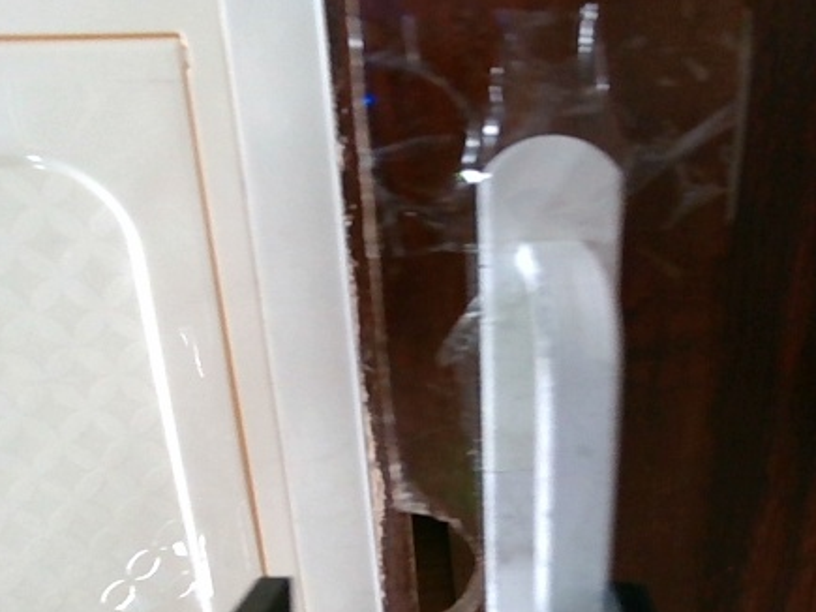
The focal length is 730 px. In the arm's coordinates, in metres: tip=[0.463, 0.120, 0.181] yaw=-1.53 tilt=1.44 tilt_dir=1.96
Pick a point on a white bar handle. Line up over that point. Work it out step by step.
White bar handle: pixel (548, 440)
Going straight down, the gripper lands at: (491, 564)
Error right in the image ≈ 0.013 m
Error up in the image ≈ 0.044 m
Image right, in the arm's axes = (cos(yaw), sin(yaw)) = (cos(-1.53), sin(-1.53)) = (0.041, -0.999)
Image up, in the arm's axes = (-sin(yaw), cos(yaw)) = (0.999, 0.041)
Move = error right × image right + error up × image up = 0.013 × (0.041, -0.999) + 0.044 × (0.999, 0.041) = (0.044, -0.011) m
Target = tip + move = (0.463, 0.120) + (0.044, -0.011) = (0.507, 0.109) m
Distance to move = √(0.044² + (-0.011)²) = 0.045 m
Lined up to begin with (within 0.02 m)? 0.045 ≥ 0.02, so no
